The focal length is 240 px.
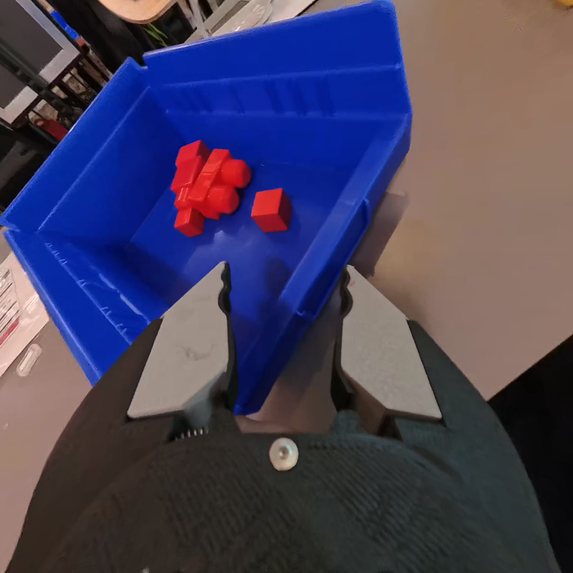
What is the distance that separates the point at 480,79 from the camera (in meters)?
0.195

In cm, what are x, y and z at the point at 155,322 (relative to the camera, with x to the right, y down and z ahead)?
(-4.9, 1.3, 8.9)

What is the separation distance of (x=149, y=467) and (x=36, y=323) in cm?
43.2

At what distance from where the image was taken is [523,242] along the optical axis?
0.144m

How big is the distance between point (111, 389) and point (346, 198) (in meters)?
0.138

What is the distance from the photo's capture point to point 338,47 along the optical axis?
13.6cm

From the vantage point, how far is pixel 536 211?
5.79 inches

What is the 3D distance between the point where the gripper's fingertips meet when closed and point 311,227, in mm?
65

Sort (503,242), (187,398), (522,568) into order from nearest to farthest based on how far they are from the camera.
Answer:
(522,568) < (187,398) < (503,242)

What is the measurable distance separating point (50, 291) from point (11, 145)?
6.623ft

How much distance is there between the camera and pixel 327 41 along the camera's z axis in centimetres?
13.7

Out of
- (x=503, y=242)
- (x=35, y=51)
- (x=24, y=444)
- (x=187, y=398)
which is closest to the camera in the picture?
(x=187, y=398)

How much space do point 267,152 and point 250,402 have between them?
226 millimetres

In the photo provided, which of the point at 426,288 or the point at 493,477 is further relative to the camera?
the point at 426,288

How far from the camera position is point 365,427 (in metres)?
0.069

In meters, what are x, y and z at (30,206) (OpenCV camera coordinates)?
(-0.250, -0.078, 0.235)

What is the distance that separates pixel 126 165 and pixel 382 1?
0.280 meters

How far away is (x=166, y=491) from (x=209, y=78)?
0.273m

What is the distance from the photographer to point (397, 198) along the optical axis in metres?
0.187

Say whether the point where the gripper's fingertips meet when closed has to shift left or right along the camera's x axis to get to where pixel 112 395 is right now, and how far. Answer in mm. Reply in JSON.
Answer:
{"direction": "left", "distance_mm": 47}

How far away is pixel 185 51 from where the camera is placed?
198 mm

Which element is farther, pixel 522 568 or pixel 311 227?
pixel 311 227

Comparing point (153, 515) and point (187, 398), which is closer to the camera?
point (153, 515)

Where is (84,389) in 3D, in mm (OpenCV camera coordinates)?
(-210, 107, 250)

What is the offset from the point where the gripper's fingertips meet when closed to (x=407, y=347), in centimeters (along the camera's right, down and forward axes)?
(4.0, 3.4, -7.3)

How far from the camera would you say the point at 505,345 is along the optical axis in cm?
13.1

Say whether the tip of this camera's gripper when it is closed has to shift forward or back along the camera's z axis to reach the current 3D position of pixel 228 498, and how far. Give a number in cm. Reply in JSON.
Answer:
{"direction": "back", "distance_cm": 10.9}
